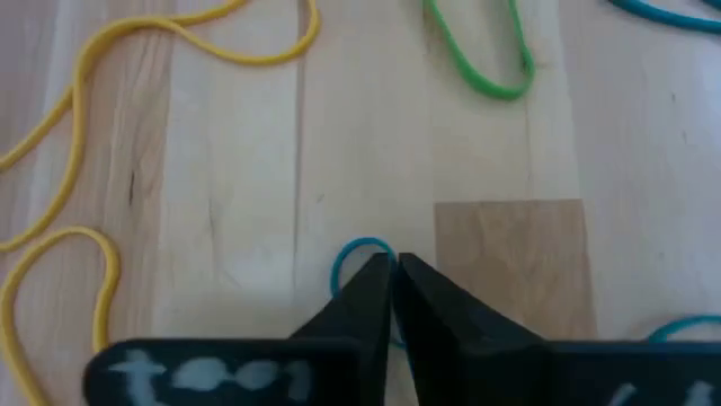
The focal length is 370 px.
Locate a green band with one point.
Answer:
[479,51]

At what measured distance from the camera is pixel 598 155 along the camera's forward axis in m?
0.108

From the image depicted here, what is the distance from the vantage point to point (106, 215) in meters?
0.112

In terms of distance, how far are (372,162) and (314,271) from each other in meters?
0.036

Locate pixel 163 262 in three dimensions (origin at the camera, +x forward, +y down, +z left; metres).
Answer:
(0.109, 0.017, 0.060)

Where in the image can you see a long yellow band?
(79,124)

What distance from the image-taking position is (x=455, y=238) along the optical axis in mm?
107

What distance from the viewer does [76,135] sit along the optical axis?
115 mm

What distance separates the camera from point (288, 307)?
4.15 inches

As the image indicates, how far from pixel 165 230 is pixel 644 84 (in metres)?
0.154

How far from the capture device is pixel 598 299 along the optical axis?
10.2cm

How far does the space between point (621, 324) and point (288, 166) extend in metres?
0.106

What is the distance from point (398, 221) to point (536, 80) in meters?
0.062

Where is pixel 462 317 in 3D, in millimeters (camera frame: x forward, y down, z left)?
(67, 20, -18)

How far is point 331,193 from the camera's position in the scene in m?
0.110

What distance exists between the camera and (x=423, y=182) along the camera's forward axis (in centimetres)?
10.9
